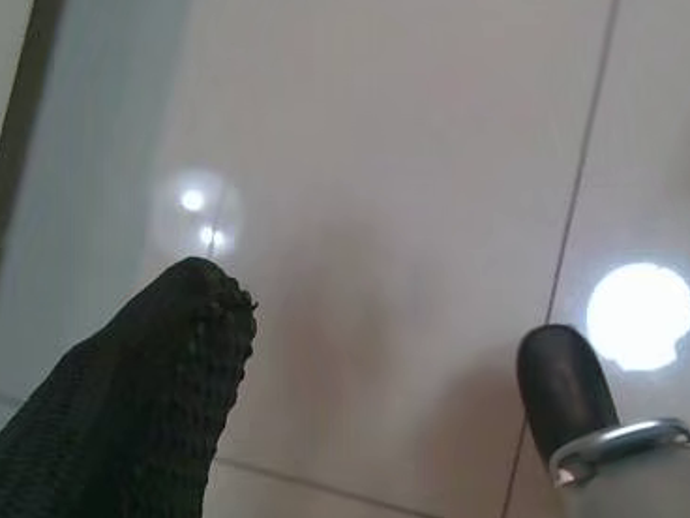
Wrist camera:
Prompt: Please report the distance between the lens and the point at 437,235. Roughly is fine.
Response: Its depth is about 25 in.

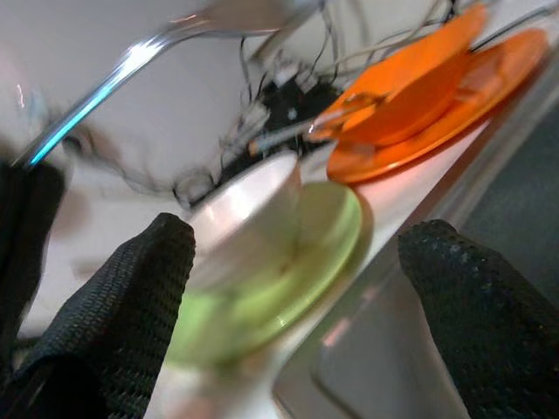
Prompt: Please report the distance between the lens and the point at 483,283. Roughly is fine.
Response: Its depth is about 3 in.

